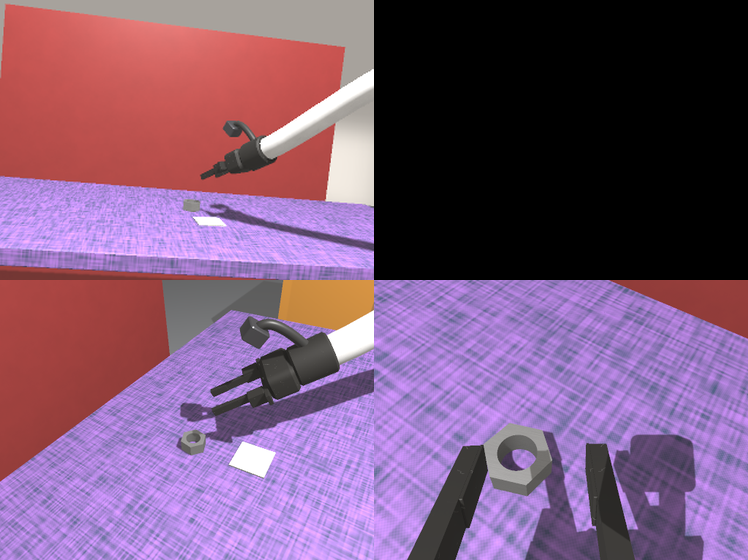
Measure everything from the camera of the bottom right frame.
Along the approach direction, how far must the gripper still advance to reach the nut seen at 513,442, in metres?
0.074m forward.
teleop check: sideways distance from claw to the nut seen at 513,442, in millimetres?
I'd say 22mm left.
